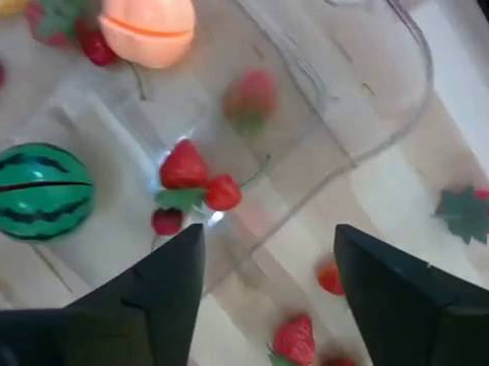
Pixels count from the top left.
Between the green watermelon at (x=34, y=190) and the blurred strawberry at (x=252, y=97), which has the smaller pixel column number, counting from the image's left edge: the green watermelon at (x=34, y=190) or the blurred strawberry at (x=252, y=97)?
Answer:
The green watermelon
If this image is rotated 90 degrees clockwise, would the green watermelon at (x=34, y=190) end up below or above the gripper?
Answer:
Above
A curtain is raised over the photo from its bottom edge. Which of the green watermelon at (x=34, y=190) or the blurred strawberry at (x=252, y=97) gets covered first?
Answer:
The green watermelon
